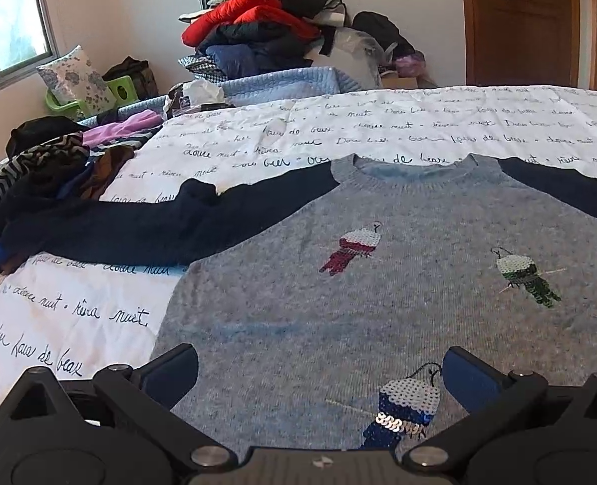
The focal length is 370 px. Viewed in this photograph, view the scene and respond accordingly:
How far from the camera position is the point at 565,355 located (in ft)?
0.633

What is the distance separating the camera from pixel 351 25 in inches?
81.18

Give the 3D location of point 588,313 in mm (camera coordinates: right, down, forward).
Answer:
(214, 50, 212)

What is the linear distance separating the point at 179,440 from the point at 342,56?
81.99 inches

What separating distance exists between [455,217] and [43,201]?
21.27 inches

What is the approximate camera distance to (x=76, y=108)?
180.5 cm

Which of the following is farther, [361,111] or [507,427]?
[361,111]

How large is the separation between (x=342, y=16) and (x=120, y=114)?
1.366 metres

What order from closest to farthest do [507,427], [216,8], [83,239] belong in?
[507,427] < [83,239] < [216,8]

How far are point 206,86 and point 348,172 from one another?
0.777 m

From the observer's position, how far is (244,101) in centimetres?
104.0

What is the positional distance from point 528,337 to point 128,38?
3075mm

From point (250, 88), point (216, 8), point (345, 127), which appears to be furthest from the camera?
point (216, 8)

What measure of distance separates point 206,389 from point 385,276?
6.32 inches

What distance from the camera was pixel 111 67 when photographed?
242.9cm

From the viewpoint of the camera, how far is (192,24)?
179.0 centimetres

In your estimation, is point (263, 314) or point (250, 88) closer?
point (263, 314)

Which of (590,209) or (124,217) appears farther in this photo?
(124,217)

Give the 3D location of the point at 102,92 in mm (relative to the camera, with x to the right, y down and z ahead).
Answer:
(-1273, -981, 2045)

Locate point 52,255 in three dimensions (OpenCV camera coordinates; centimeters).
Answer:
(-33.7, 1.3, 43.1)

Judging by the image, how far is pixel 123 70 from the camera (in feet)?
7.651

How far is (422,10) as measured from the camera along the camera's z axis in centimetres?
202.0

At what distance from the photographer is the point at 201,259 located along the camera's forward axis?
345 millimetres
